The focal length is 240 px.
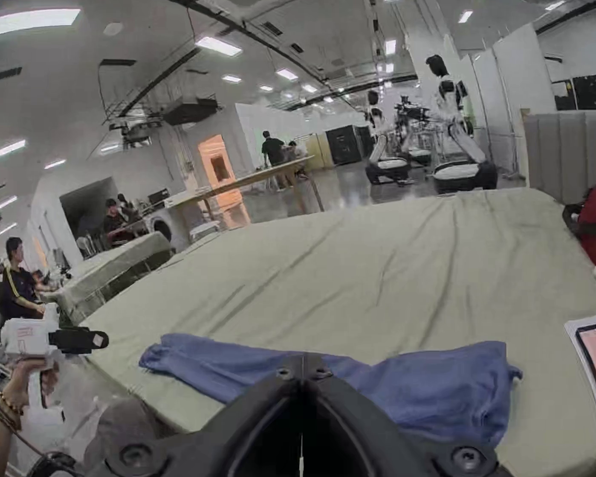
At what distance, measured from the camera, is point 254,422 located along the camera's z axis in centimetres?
6.2

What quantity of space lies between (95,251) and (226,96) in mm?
6394

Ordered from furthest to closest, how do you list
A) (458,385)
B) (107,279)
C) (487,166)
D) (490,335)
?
1. (487,166)
2. (107,279)
3. (490,335)
4. (458,385)

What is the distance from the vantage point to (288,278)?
674 millimetres

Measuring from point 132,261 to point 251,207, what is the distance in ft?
13.361

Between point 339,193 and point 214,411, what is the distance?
4.092m

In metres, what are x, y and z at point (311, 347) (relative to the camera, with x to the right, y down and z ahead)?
(0.024, 0.193, 0.401)

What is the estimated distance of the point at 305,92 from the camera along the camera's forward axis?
746.8 cm

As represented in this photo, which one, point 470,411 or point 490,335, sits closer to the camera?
point 470,411

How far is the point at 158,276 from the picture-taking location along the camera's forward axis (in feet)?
3.562

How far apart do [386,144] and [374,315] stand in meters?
3.792

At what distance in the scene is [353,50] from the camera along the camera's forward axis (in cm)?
647.5

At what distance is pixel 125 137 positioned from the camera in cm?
604.5

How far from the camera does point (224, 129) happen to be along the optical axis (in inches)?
275.92

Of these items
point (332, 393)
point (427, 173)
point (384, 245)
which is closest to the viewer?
point (332, 393)

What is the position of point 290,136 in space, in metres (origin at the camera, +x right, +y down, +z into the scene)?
(-0.255, -3.570, 7.994)

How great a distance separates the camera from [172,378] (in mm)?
394

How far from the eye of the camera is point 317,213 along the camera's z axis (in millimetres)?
1276

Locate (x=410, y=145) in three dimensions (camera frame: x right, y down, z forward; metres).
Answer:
(2.299, -1.959, 4.438)

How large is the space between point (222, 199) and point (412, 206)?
7224 millimetres

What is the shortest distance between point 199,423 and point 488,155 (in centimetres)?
472.7

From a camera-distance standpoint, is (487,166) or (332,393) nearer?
(332,393)

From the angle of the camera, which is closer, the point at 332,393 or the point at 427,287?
the point at 332,393
